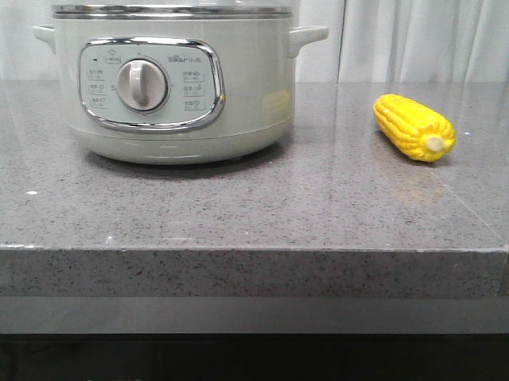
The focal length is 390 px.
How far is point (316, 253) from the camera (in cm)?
25.2
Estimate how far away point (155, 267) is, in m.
0.257
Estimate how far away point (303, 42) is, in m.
0.377
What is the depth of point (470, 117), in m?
0.853
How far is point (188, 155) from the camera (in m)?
0.341
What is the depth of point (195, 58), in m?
0.306
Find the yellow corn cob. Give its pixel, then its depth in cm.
(418, 132), 36.5 cm
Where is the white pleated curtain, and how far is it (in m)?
(367, 41), 0.813 m
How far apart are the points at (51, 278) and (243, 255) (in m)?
0.130
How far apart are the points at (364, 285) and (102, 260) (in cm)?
17.4
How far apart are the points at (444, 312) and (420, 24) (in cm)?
67.2
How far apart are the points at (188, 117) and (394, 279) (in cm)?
19.7
